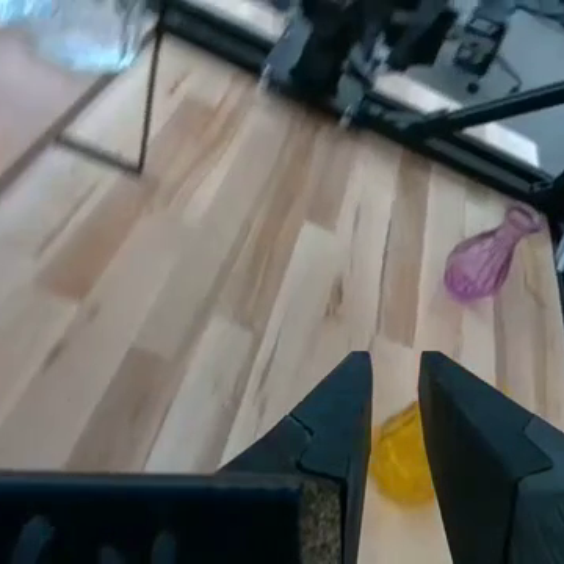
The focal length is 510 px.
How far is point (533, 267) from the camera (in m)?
0.622
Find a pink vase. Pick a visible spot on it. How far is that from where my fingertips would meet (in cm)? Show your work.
Where the fingertips would meet: at (402, 375), depth ≈ 11.0 cm
Pink vase: at (480, 259), depth ≈ 49.4 cm
Ahead = object depth − fingertip depth = 49.4 − 11.0 = 38.4 cm
Right of the fingertips ≈ 11.1 cm
Down from the fingertips ≈ -4.6 cm
Distance = √(ahead² + right² + down²) = √(38.4² + 11.1² + (-4.6)²) = 40.2 cm
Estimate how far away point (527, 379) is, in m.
0.501
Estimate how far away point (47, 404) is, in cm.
31.8
